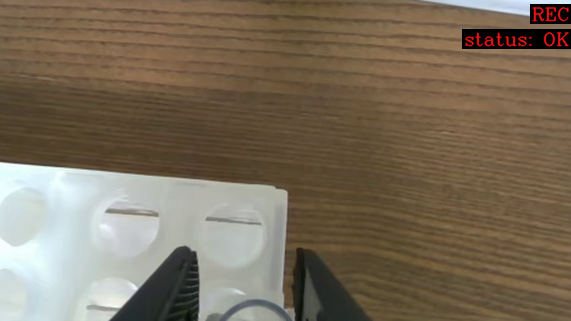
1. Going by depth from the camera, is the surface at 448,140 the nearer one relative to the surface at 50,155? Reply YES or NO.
NO
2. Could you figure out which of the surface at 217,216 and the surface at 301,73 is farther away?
The surface at 301,73
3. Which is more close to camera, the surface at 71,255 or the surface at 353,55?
The surface at 71,255
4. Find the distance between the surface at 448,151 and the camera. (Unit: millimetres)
236mm
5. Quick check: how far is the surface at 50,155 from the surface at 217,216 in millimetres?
133mm
